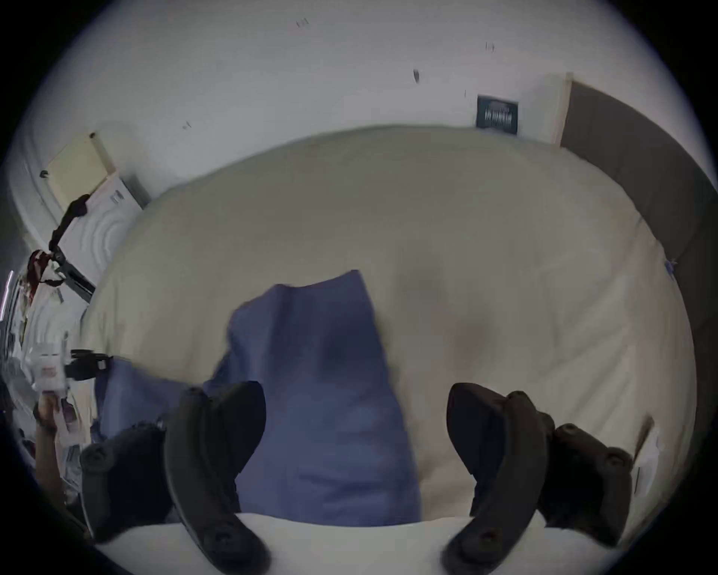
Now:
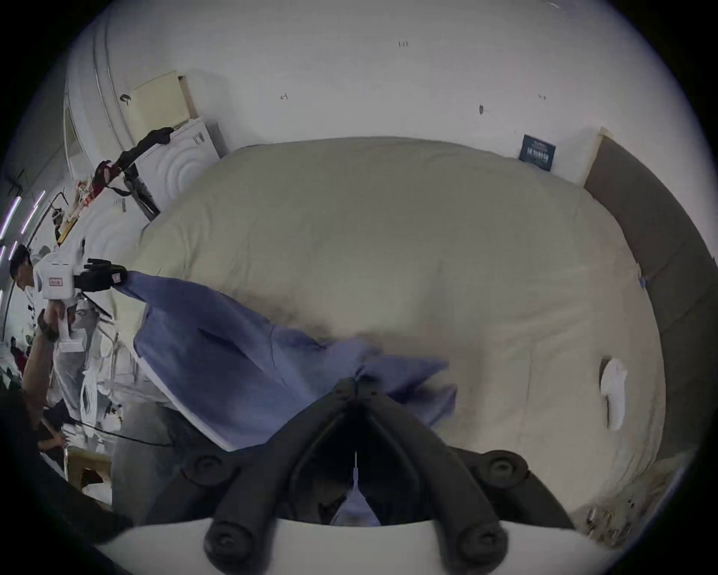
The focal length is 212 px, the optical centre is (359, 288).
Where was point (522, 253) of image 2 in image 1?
[537, 307]
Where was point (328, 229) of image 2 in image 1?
[196, 335]
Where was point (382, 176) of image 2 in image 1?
[280, 203]
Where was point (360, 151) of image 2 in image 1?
[265, 167]
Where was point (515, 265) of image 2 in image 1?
[528, 346]
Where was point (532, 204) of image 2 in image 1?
[524, 190]
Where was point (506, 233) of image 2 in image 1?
[501, 270]
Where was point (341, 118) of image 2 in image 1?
[248, 130]
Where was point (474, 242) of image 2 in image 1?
[443, 315]
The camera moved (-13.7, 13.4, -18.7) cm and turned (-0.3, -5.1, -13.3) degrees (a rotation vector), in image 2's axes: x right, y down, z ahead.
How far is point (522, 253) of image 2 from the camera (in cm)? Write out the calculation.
Same point in image 1: (537, 307)
Lens distortion: too large to triangulate
Depth ~ 34.2 cm
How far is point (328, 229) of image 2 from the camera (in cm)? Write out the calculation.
Same point in image 1: (196, 335)
Lens distortion: too large to triangulate
Depth ~ 42.8 cm
